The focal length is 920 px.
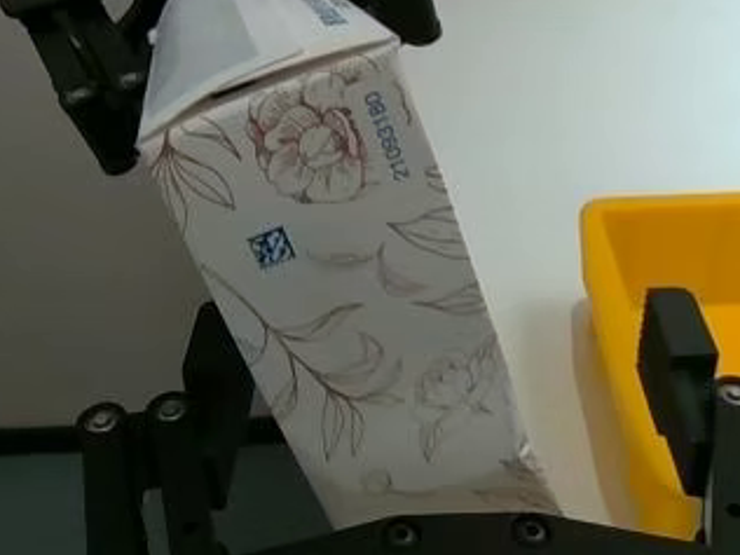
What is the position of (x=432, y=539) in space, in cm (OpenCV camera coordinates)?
(0.8, 3.4, 12.2)

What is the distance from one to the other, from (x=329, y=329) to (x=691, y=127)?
1.788 feet

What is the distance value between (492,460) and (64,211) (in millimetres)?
989

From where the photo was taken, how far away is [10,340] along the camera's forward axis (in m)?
1.207

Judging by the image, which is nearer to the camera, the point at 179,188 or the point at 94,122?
the point at 179,188

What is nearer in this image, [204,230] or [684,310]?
[204,230]

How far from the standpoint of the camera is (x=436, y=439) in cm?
15.0

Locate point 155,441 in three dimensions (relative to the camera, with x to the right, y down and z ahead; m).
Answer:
(-0.035, 0.027, 0.154)

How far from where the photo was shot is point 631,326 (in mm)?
387

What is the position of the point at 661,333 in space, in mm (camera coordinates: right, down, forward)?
(54, 10, 169)

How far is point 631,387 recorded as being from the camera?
357 mm

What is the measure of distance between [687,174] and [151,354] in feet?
2.647

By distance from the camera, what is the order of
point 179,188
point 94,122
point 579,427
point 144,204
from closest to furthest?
point 179,188 → point 94,122 → point 579,427 → point 144,204

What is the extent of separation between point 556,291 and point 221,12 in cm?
39.5

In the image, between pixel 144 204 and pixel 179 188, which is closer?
pixel 179 188

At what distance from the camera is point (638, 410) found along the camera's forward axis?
0.345 meters

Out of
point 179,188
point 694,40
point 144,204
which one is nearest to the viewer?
point 179,188

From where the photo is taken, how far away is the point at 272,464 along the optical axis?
50.22 inches

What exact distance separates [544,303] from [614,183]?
0.127m

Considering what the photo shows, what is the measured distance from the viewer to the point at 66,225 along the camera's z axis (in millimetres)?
1077

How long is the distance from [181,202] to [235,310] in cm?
2.2

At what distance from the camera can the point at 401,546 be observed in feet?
0.399

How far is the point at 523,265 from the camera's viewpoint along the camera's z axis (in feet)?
1.763
